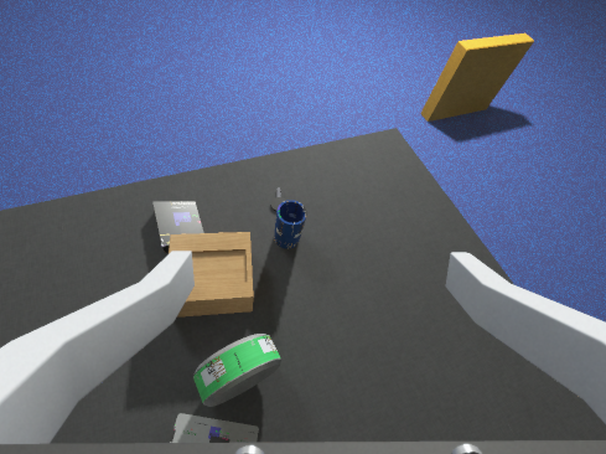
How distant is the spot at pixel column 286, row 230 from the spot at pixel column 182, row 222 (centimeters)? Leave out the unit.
14.9

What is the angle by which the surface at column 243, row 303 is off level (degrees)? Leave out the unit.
89

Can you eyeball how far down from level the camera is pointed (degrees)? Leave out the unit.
57

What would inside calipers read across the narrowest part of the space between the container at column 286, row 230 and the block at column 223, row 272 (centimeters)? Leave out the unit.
3.7

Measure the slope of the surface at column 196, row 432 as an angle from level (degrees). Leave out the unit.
0

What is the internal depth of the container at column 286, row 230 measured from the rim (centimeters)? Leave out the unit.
6.1

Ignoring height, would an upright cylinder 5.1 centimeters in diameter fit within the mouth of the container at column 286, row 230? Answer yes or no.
No

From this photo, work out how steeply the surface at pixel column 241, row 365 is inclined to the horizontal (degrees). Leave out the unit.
1

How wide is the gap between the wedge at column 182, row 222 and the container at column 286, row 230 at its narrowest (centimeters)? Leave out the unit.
9.3

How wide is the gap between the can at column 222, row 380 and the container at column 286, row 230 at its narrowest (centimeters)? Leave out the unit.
13.4

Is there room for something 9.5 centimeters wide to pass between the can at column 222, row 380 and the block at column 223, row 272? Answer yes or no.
No

